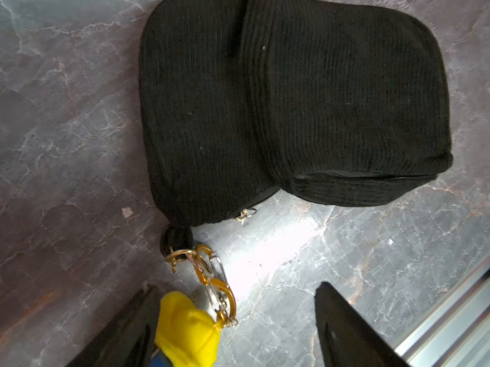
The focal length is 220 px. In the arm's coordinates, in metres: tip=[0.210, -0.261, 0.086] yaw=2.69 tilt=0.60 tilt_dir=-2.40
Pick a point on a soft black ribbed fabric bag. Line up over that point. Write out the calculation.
Soft black ribbed fabric bag: pixel (291, 103)
Spot straight below the gripper: (212, 248)
Gap right in the image: about 0.055 m
Gap up in the image: about 0.101 m
Image right, in the arm's axes = (cos(yaw), sin(yaw)) = (cos(2.69), sin(2.69)) = (-0.900, 0.436)
Image up, in the arm's axes = (-sin(yaw), cos(yaw)) = (-0.436, -0.900)
Move = gap right * image right + gap up * image up = 0.055 * (-0.900, 0.436) + 0.101 * (-0.436, -0.900) = (-0.094, -0.067) m
Target = tip + move = (0.210, -0.261) + (-0.094, -0.067) = (0.116, -0.328) m
Length of the move = sqrt((-0.094)^2 + (-0.067)^2) = 0.115 m
Lined up already (within 0.02 m)? 0.115 >= 0.02, so no
